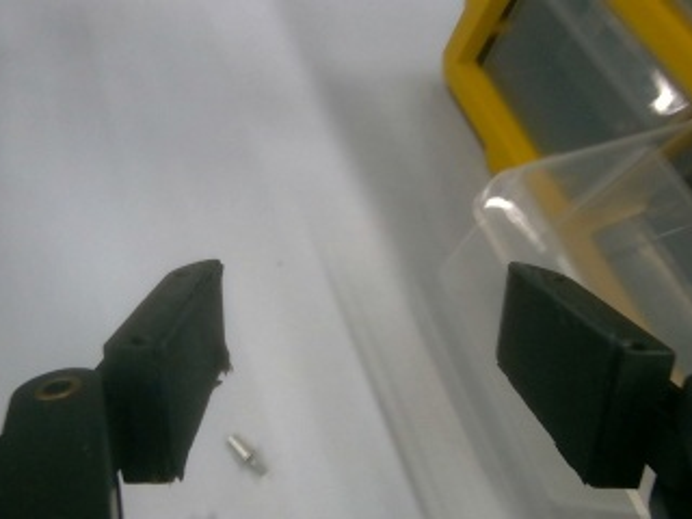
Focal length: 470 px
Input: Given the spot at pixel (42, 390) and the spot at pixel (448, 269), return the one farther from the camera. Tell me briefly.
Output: My answer is the spot at pixel (448, 269).
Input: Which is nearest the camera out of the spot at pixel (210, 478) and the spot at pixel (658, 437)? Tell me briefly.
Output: The spot at pixel (658, 437), it seems.
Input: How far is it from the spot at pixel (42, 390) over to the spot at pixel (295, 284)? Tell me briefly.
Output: Estimated: 17.6 centimeters.
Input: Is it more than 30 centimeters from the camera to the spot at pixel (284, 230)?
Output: no
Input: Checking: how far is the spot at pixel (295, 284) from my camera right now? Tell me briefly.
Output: Roughly 23.9 centimeters from the viewpoint.
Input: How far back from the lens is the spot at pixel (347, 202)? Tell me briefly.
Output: 26.7 centimeters or so.
